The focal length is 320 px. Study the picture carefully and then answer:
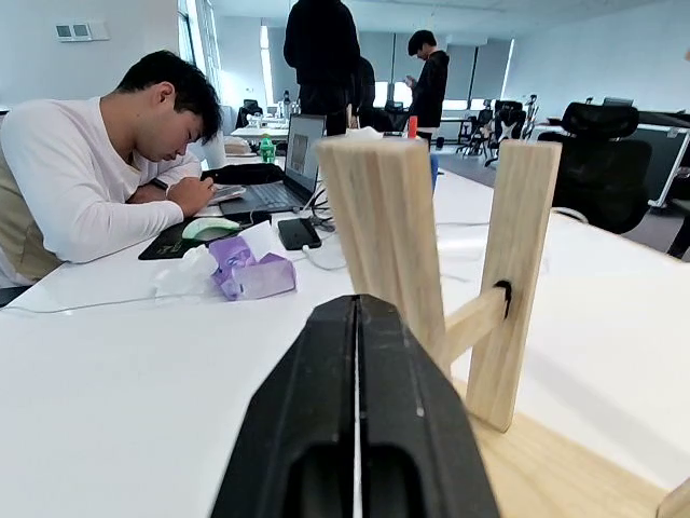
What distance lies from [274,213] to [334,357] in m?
0.89

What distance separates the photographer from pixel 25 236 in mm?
737

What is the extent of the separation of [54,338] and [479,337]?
0.49 metres

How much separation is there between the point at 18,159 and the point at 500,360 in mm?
889

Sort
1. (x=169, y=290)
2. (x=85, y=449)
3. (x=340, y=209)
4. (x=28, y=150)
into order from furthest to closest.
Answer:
1. (x=28, y=150)
2. (x=169, y=290)
3. (x=85, y=449)
4. (x=340, y=209)

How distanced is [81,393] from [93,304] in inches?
7.86

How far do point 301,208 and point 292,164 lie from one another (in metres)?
0.26

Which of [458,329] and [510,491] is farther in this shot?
[510,491]

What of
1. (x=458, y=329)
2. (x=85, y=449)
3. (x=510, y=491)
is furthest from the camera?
(x=85, y=449)

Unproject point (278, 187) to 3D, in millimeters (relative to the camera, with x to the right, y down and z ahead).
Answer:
(-250, -325, 1116)

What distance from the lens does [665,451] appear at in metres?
0.28

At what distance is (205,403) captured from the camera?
318mm

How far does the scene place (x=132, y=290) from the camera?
51.5cm

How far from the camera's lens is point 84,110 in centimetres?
75.3

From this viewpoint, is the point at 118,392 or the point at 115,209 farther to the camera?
the point at 115,209

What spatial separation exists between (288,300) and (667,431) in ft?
1.47

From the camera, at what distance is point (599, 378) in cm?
35.5

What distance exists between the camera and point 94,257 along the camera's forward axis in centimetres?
61.3

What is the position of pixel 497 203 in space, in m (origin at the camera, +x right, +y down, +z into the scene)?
(0.105, -0.057, 0.236)

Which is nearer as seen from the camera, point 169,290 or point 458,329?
point 458,329

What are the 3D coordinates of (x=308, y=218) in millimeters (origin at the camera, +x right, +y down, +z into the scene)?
(-108, -160, 819)

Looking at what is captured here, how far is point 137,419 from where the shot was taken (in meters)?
0.30

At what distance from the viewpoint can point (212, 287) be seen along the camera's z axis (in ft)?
1.71
